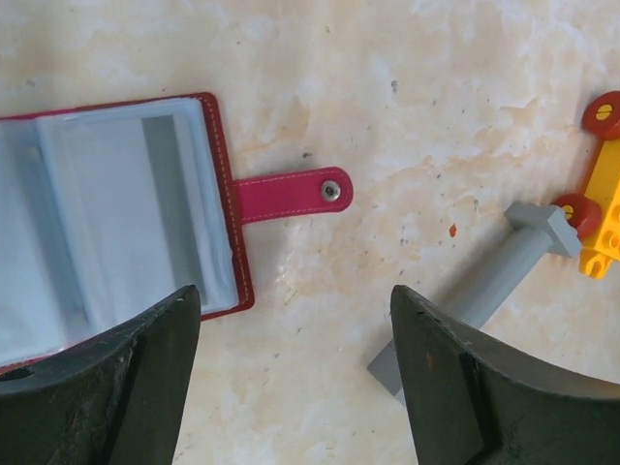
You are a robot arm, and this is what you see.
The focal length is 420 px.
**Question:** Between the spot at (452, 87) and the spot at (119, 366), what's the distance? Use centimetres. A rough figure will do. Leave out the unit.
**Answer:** 22

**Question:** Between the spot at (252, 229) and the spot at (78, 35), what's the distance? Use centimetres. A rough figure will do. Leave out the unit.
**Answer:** 11

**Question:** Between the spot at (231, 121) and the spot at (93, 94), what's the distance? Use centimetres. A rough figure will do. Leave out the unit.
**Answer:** 6

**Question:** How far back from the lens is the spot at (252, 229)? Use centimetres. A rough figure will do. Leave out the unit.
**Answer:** 21

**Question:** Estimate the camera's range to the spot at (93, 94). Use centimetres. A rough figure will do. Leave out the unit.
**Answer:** 18

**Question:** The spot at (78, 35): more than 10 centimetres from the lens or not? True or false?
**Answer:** true

